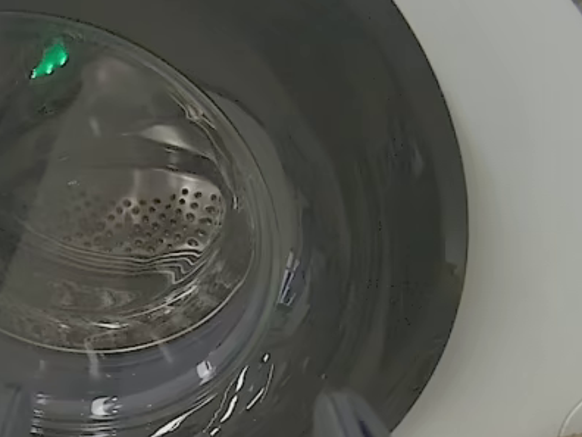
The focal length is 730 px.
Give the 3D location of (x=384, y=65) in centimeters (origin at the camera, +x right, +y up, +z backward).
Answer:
(3.8, 6.5, -33.6)

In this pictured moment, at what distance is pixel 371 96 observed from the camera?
0.346 meters

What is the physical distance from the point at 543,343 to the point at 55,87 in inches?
12.99

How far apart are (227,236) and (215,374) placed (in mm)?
95

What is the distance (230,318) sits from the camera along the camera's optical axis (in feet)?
1.561

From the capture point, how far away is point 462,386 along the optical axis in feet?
1.600

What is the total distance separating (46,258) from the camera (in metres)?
0.466

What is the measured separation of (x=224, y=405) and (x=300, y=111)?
207mm

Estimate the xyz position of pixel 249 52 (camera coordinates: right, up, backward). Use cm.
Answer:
(-2.1, 7.5, -34.4)

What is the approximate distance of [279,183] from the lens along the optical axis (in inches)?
16.26

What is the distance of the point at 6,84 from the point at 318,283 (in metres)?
0.209

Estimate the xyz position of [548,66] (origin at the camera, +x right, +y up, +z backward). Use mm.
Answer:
(122, 72, -389)

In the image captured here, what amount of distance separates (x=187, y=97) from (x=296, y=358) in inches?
6.61

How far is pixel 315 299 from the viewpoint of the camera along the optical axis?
427mm

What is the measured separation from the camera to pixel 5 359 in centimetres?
48.5

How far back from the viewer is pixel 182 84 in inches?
14.53

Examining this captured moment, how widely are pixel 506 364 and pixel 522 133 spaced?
6.13 inches

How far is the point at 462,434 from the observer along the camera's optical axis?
0.509 metres
